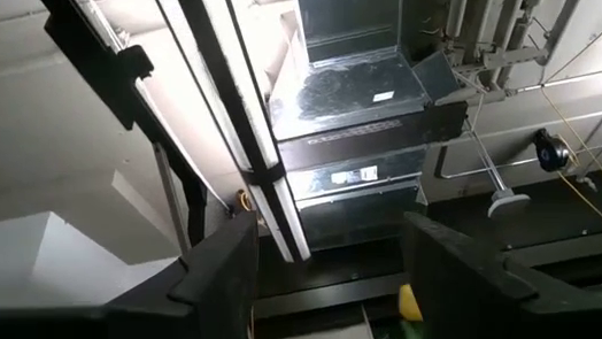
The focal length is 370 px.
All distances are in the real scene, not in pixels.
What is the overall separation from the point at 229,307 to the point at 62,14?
2.213 feet

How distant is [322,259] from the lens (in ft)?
12.508

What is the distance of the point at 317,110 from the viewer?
7.054 ft

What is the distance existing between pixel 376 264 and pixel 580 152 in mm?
2290

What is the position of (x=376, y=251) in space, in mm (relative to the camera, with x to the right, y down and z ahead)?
(759, 821, 3782)

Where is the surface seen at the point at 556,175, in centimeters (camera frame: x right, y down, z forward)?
(265.1, 6.0, 384.7)

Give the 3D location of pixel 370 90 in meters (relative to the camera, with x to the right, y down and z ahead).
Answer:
(0.379, -0.433, 2.029)

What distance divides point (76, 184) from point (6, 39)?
1296 mm

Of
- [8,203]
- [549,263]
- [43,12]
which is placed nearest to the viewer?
[43,12]

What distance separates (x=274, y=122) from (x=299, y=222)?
2.352 feet

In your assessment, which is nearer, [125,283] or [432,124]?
[432,124]

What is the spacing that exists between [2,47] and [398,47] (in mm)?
2135

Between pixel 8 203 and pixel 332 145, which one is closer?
pixel 332 145

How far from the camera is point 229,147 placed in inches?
70.65

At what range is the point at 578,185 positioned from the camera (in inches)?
150.55

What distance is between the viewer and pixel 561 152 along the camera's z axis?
330.3cm

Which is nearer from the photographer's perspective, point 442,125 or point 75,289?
point 442,125

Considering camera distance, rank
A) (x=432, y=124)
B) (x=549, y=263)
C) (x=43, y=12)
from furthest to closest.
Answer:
(x=549, y=263) > (x=432, y=124) > (x=43, y=12)

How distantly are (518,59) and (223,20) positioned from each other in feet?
6.447

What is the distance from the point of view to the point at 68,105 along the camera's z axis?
242.3 centimetres

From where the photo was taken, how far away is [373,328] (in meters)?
3.543

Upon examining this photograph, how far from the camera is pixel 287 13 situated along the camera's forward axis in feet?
6.824

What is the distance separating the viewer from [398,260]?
12.152ft
